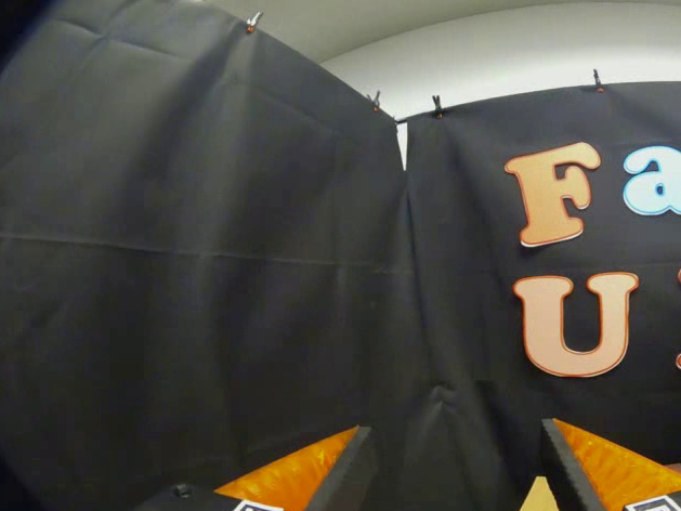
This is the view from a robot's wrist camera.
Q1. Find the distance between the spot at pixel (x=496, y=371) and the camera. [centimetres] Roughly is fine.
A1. Around 91 centimetres

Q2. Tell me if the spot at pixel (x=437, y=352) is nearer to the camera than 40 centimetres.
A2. No

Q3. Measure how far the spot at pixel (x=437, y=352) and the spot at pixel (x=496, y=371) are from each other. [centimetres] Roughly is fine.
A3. Around 20 centimetres

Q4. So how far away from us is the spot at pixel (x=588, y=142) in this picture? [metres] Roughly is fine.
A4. Around 0.79 metres

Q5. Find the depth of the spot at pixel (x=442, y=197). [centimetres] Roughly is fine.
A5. Around 109 centimetres

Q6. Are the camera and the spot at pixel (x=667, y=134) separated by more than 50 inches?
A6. No

